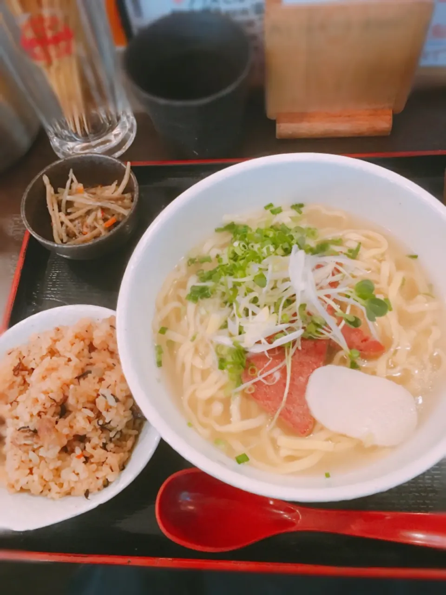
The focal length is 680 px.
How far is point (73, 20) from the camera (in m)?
0.442
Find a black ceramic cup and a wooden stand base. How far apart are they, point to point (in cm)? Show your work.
Black ceramic cup: pixel (192, 80), depth ≈ 47.4 cm
Wooden stand base: pixel (333, 124), depth ≈ 47.8 cm
Offset across the image ≈ 10.4 cm
Depth offset = 47.8 − 47.4 = 0.4 cm
Total distance = √(offset across the image² + depth offset²) = √(10.4² + 0.4²) = 10.4 cm
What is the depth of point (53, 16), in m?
0.430
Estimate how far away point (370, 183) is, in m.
0.376
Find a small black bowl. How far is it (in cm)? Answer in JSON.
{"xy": [89, 178], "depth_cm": 46.9}
